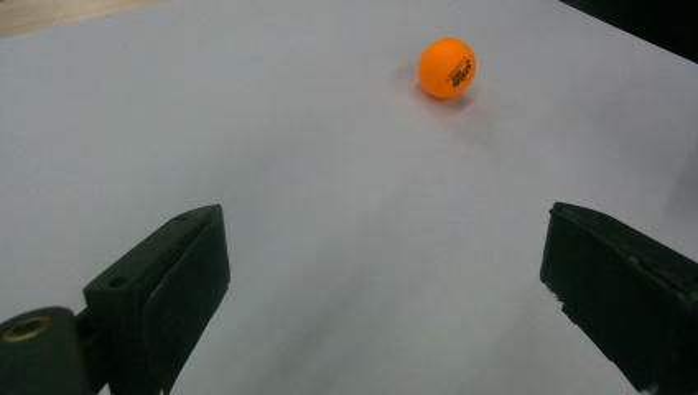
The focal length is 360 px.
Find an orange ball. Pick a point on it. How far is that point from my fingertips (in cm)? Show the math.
Where the fingertips would meet: pixel (379, 221), depth: about 11.4 cm
Orange ball: pixel (446, 68), depth: about 23.5 cm
Ahead = object depth - fingertip depth = 23.5 - 11.4 = 12.1 cm
Right of the fingertips: about 5.5 cm
Down from the fingertips: about -9.3 cm
Distance = sqrt(ahead^2 + right^2 + down^2) = sqrt(12.1^2 + 5.5^2 + (-9.3)^2) = 16.2 cm
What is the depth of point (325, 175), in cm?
20.8
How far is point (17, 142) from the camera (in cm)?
19.4
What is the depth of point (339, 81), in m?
0.26
